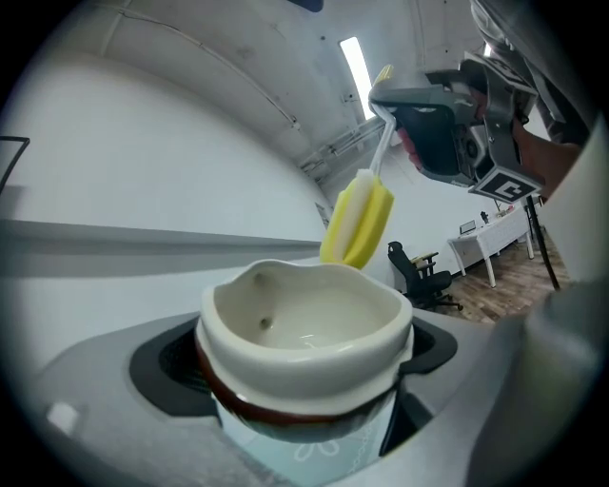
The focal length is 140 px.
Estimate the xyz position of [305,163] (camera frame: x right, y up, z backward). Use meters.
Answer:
(0.018, 1.569, -2.683)

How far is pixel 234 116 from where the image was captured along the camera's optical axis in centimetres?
135.0

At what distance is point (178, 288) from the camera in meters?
0.569

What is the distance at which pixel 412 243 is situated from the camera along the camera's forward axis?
2457 mm

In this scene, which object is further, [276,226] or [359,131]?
[359,131]

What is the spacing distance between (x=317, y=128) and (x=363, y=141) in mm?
1113

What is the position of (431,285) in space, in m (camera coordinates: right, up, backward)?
(1.598, -0.575, -1.413)

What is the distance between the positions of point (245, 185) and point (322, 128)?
2023mm

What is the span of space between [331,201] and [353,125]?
173.8 centimetres

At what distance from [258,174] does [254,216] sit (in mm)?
579

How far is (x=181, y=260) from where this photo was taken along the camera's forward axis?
639 millimetres

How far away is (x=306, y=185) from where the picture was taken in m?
2.637

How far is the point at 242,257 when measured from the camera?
3.338 feet

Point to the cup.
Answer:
(305, 318)

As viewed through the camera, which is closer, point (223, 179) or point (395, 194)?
point (223, 179)

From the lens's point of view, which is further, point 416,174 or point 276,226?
point 416,174

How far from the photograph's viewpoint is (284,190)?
1.725m

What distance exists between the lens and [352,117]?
1.962 metres
